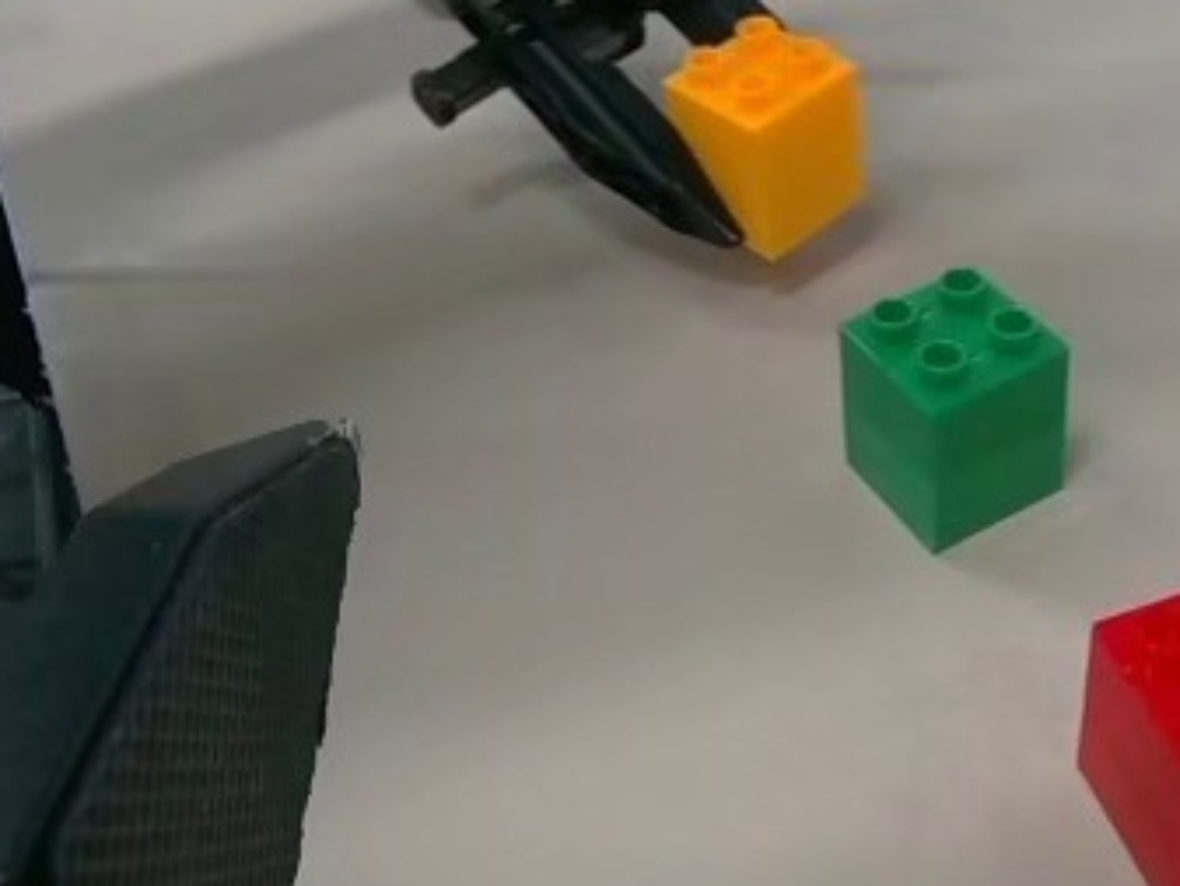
The width across the yellow-orange cube at (768, 110) works out to 3.7 centimetres.
Seen from the camera, the green cube at (957, 376) lies at a depth of 24.2 centimetres.
The yellow-orange cube at (768, 110) is at a depth of 28.9 centimetres.
The direct distance between the green cube at (957, 376) and the yellow-orange cube at (768, 110) works out to 7.8 centimetres.
